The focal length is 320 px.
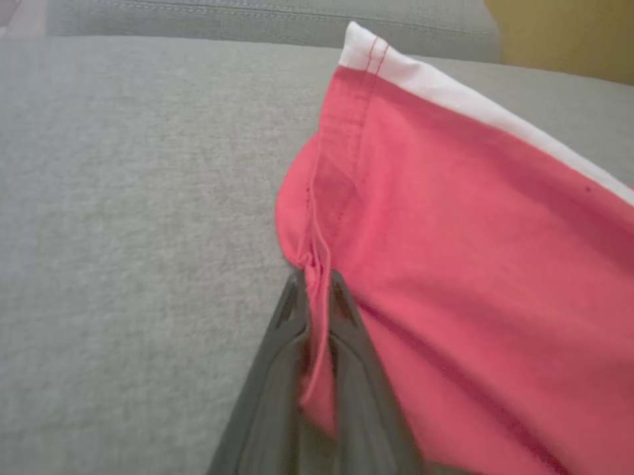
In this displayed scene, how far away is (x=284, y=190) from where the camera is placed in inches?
4.85

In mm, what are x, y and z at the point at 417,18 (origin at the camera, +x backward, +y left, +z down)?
(-378, -116, -254)

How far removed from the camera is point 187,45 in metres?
0.191

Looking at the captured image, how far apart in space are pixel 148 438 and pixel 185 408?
0.010m

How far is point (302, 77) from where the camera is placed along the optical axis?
18.4 centimetres

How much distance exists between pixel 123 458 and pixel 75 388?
22mm

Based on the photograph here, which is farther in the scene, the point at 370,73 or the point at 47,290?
the point at 370,73

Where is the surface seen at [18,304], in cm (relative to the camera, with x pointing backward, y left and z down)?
(-8.6, 8.4, 1.9)

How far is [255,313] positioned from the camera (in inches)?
3.81

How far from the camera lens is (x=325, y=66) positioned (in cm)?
19.8

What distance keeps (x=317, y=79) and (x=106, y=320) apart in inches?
6.34

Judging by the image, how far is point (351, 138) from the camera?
0.433 feet

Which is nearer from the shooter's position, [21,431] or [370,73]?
[21,431]

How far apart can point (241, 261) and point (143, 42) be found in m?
0.161

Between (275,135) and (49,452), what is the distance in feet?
0.429

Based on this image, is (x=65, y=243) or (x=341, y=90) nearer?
(x=65, y=243)

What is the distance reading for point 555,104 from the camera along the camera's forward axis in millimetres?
230

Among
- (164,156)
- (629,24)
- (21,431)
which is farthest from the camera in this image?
(629,24)

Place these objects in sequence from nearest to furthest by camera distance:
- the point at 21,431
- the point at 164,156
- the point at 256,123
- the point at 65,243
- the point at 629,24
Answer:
the point at 21,431 < the point at 65,243 < the point at 164,156 < the point at 256,123 < the point at 629,24

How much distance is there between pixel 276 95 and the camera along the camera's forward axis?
0.168m

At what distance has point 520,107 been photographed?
0.213 m

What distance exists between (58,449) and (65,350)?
2.4 centimetres

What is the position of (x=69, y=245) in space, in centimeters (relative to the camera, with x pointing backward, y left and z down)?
(-9.8, 7.8, 0.3)
